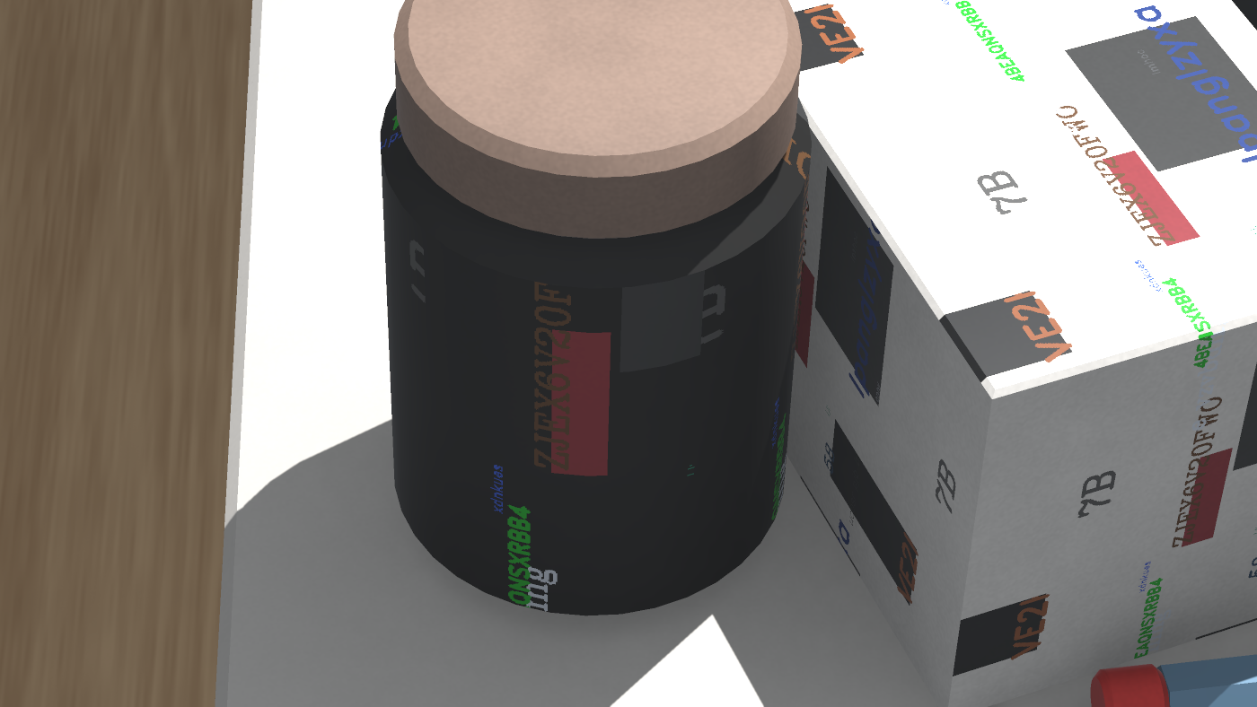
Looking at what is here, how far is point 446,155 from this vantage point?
1.479ft

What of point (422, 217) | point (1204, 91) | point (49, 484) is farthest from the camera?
point (49, 484)

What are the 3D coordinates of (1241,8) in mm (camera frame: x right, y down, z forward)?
(105, -59, 575)

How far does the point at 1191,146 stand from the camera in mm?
482

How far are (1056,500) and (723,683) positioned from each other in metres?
0.063

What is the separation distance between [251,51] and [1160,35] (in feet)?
0.586

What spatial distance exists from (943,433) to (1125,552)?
3.7 cm

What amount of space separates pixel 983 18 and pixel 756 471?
0.075 meters

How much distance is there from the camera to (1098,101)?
0.489 metres

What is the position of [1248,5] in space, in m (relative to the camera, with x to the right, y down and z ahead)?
(0.106, -0.059, 0.575)

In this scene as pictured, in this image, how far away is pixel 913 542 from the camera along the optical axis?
48.9cm

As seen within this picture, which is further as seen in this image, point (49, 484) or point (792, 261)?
point (49, 484)

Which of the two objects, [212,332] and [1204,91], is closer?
[1204,91]

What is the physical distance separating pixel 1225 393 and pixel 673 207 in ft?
0.271

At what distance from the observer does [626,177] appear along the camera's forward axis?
442mm

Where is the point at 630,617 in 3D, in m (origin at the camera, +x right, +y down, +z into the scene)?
(0.000, 0.040, 0.509)

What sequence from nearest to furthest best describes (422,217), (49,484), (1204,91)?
(422,217) < (1204,91) < (49,484)

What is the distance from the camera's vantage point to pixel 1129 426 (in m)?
0.464

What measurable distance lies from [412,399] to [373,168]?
9.8 centimetres

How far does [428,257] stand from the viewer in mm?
463

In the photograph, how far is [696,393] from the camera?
18.62 inches

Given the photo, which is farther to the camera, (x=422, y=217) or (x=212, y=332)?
(x=212, y=332)

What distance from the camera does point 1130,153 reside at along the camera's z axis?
0.481m
